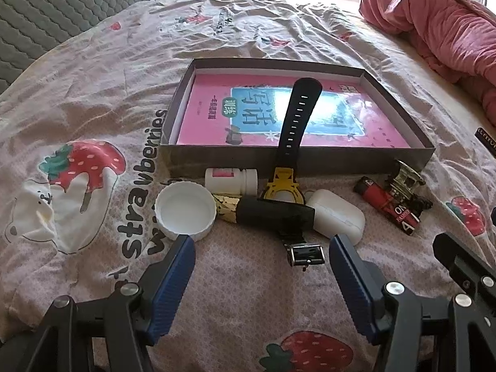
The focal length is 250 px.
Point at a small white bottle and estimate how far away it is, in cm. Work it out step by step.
Pixel: (231, 180)
Edge pixels: (204, 182), (257, 183)
Size in the image = √((257 − 204)² + (183 − 182)²) = 53 px
True size ≈ 4.7 cm
Depth = focal length × true size / size in the image = 250 × 4.7 / 53 = 22.2 cm
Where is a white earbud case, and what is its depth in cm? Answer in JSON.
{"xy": [335, 221], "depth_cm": 20.5}
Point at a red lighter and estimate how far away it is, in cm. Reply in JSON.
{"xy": [387, 207], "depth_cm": 23.0}
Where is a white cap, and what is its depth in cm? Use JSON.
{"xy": [186, 211], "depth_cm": 19.2}
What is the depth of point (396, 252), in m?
0.200
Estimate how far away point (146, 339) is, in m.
0.058
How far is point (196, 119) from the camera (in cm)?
28.8
